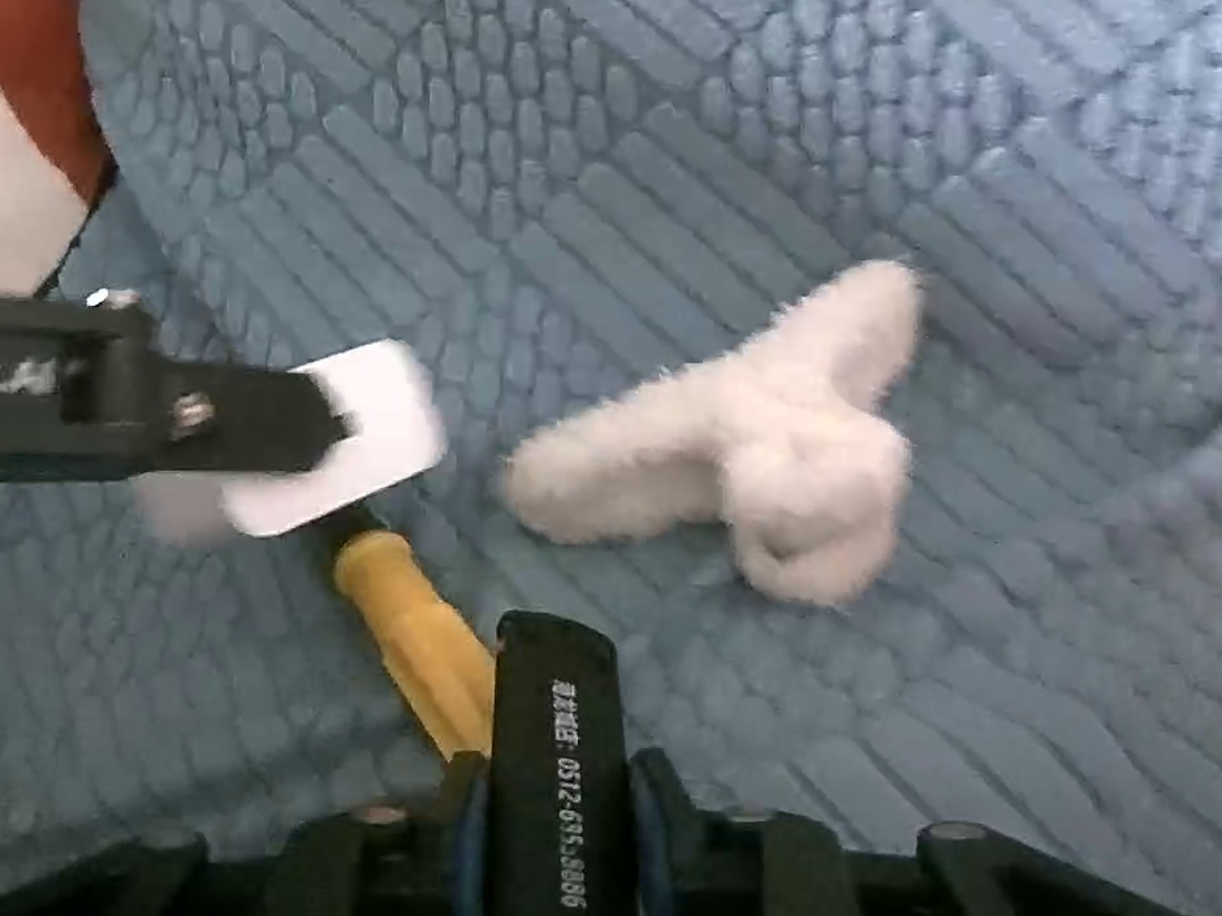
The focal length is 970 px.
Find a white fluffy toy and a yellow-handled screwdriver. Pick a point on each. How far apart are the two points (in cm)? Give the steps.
White fluffy toy: pixel (746, 456), depth ≈ 20.3 cm
Yellow-handled screwdriver: pixel (407, 638), depth ≈ 20.7 cm
Gap in the image plane ≈ 8.3 cm
Depth gap = 20.7 − 20.3 = 0.4 cm
Straight-line distance = √(gap in the image plane² + depth gap²) = √(8.3² + 0.4²) = 8.3 cm
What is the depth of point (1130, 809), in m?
0.174
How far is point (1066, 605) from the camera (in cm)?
19.8
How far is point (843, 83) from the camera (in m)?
0.193
